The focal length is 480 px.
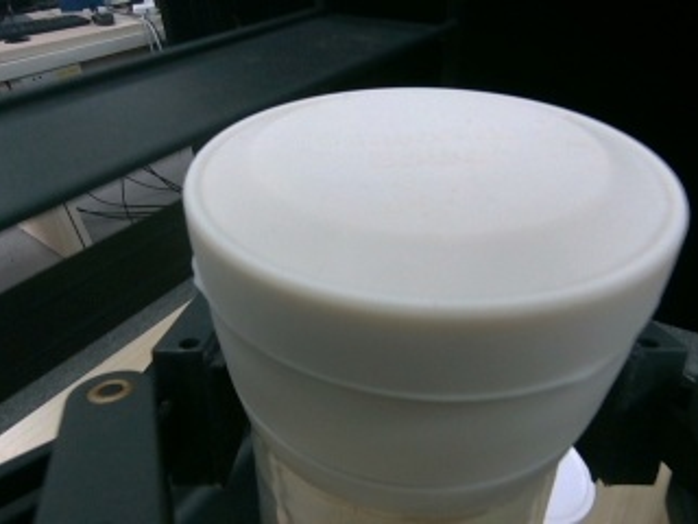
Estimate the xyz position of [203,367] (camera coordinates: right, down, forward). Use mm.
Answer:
(-23, 17, 76)

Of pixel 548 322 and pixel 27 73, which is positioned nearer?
pixel 548 322

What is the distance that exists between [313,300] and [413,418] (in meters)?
0.018

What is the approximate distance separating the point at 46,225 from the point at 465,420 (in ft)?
6.301

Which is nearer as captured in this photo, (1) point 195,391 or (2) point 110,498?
(2) point 110,498

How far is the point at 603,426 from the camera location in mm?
81

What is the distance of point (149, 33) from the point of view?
1.428m

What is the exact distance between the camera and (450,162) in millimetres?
66

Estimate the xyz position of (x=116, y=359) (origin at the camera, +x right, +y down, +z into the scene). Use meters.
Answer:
(-0.255, 0.107, 0.522)

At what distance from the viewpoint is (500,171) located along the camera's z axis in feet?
0.211

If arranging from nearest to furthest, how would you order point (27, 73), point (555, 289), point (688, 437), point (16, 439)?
point (555, 289)
point (688, 437)
point (16, 439)
point (27, 73)

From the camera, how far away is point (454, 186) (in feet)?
0.200

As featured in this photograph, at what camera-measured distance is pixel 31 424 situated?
1.480ft

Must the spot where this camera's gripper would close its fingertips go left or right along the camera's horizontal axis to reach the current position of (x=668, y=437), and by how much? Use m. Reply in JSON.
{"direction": "right", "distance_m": 0.041}

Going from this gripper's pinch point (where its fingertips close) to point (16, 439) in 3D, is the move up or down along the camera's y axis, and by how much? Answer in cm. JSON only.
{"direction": "down", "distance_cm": 15.7}

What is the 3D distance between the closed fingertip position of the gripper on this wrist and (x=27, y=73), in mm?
1542

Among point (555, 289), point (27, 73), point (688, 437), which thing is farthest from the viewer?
point (27, 73)

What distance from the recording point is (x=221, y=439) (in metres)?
0.082

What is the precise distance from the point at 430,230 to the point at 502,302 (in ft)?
0.041

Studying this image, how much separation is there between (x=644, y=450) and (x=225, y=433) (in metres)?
0.073

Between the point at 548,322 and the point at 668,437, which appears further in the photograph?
the point at 668,437

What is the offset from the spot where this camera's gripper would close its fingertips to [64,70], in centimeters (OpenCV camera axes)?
(-80.7, -54.2, 121.5)

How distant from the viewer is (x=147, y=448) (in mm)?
61

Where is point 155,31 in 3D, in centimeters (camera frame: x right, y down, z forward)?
(-58.4, -69.7, 143.6)

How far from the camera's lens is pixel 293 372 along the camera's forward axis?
0.055m

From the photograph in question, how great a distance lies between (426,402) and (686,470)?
51mm
